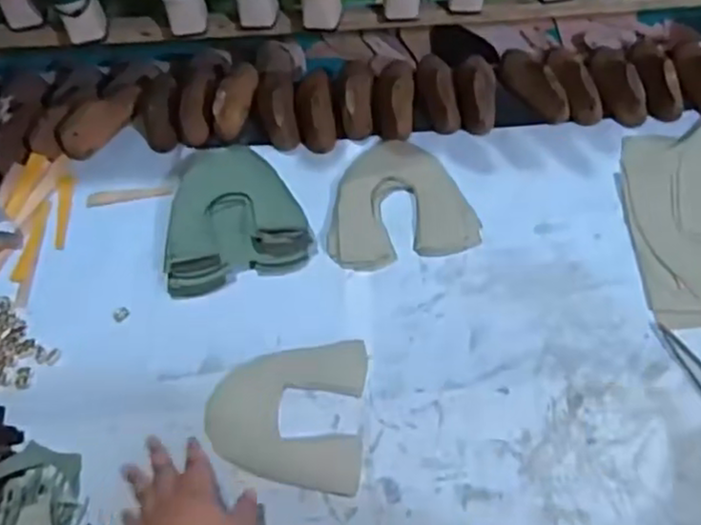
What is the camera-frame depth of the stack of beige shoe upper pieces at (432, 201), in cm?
82.6
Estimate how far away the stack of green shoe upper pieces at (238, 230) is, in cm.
82.4
